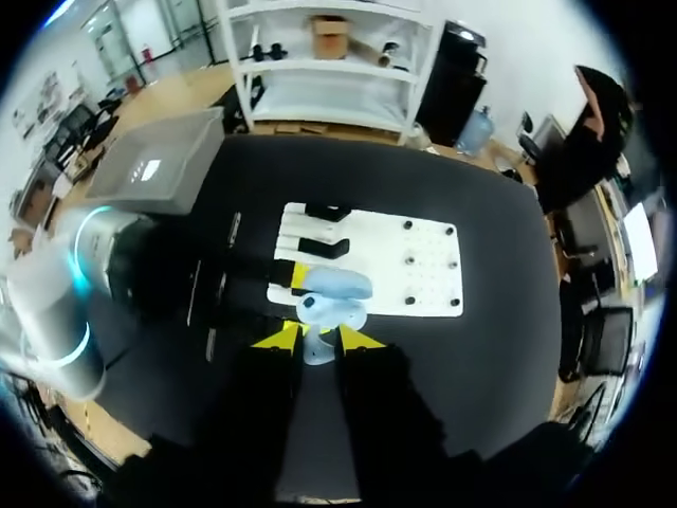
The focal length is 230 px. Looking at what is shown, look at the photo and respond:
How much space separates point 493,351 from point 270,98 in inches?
75.00

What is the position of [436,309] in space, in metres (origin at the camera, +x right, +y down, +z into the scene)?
(0.165, 0.093, 0.296)

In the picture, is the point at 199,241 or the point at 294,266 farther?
the point at 199,241

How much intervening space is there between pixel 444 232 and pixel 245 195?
13.70 inches

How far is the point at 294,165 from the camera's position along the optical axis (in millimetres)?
392

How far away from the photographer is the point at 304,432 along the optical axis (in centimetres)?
22.7

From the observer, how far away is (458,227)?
0.356 meters

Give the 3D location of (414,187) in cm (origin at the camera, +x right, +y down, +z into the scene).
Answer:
(16.4, -11.0, 38.3)

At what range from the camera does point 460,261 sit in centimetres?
32.9

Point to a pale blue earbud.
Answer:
(317, 348)

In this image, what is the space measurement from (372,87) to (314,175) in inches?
64.63

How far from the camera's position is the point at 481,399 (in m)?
0.238

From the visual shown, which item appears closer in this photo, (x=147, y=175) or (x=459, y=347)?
(x=459, y=347)

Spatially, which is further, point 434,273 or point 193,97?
point 193,97

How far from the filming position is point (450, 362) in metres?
0.267

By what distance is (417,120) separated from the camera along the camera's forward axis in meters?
1.331

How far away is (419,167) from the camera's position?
405 millimetres

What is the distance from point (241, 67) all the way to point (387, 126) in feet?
3.447
